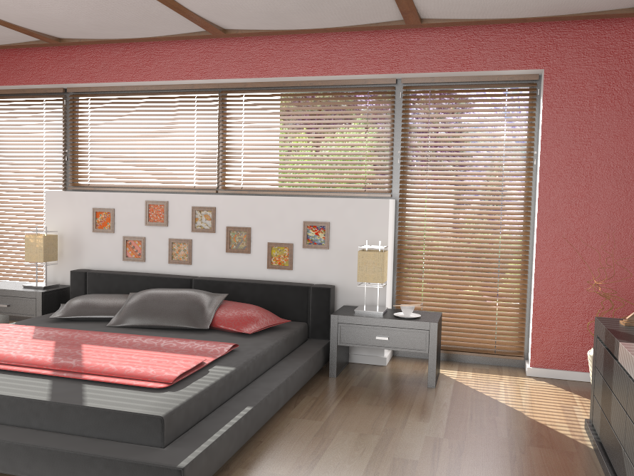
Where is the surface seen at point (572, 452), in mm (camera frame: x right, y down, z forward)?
(1230, 1032, 3073)

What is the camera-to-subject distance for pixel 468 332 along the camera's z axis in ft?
15.3

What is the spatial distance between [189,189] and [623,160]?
326 centimetres

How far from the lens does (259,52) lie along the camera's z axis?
4.81 meters

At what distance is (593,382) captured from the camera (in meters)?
3.33

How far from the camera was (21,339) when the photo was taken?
3.51 metres

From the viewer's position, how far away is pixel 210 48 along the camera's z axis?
4911mm

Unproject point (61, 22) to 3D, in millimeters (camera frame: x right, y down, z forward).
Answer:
(-1707, -1441, 4187)

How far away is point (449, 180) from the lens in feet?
15.5

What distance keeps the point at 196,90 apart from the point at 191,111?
0.19m

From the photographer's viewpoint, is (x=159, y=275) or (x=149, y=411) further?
(x=159, y=275)

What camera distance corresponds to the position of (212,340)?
3.85 m

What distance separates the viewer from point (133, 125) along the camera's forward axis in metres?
5.39

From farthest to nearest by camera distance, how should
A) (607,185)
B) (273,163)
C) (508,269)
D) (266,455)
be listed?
(273,163) > (508,269) > (607,185) > (266,455)

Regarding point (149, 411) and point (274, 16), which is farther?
point (274, 16)

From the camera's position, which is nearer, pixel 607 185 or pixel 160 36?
pixel 607 185

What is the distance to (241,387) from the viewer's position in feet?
10.8

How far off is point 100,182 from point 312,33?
223 centimetres

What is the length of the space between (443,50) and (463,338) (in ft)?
6.83

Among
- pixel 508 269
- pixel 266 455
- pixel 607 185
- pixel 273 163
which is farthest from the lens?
pixel 273 163

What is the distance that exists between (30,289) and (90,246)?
1.89ft

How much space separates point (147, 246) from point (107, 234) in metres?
0.38

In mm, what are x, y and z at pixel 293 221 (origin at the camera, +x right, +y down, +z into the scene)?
(-173, -119, 4702)
